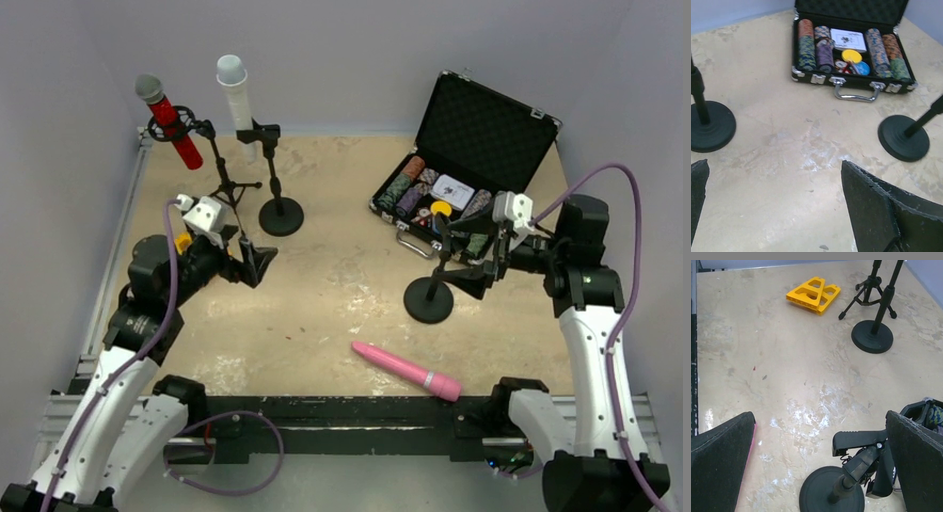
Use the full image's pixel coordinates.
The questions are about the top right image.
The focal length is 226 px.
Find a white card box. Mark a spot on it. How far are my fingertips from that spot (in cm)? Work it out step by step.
Where the fingertips would meet: at (774, 165), depth ≈ 14.8 cm
White card box: at (848, 39), depth ≈ 59.7 cm
Ahead = object depth - fingertip depth = 59.7 - 14.8 = 44.9 cm
Right of the fingertips ≈ 17.1 cm
Down from the fingertips ≈ -25.9 cm
Straight-line distance = sqrt(ahead^2 + right^2 + down^2) = sqrt(44.9^2 + 17.1^2 + (-25.9)^2) = 54.6 cm
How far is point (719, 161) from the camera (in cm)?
40.2
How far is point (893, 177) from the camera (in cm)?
43.3
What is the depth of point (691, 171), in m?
0.119
